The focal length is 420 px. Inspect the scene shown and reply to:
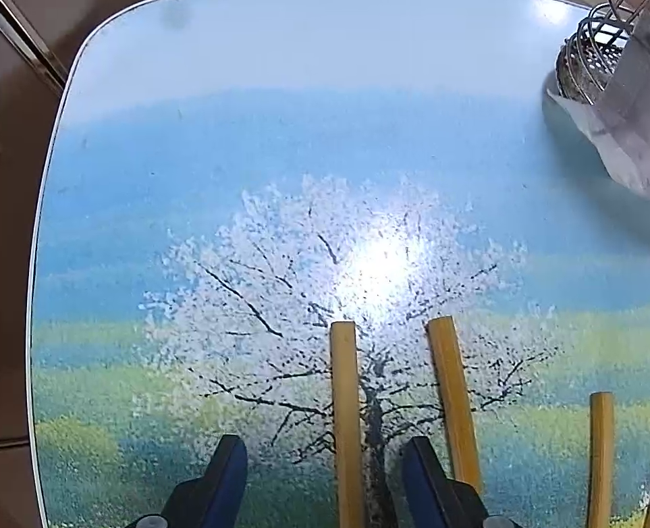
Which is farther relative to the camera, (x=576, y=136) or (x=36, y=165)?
(x=36, y=165)

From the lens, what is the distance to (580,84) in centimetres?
14.7

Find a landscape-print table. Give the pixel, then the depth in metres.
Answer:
(247, 81), 0.178 metres

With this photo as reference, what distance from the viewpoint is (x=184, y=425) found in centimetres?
13.5

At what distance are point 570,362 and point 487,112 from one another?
0.379ft

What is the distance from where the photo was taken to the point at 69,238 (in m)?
0.157

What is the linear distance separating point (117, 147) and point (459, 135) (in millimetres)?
152

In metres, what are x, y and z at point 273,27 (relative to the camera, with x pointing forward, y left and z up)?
(0.190, 0.026, 0.124)

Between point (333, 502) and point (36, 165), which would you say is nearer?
point (333, 502)

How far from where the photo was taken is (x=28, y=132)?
17.9 cm

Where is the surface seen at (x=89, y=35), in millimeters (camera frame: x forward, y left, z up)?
(195, 138, 146)

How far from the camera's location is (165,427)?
0.134 meters

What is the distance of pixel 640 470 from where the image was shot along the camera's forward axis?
0.126 meters

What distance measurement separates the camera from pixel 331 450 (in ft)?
0.435

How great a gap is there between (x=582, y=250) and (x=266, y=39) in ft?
0.580

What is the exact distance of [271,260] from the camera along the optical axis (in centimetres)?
15.3

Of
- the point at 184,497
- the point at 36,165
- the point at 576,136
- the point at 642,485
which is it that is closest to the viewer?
the point at 184,497

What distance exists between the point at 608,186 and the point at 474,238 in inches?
3.30
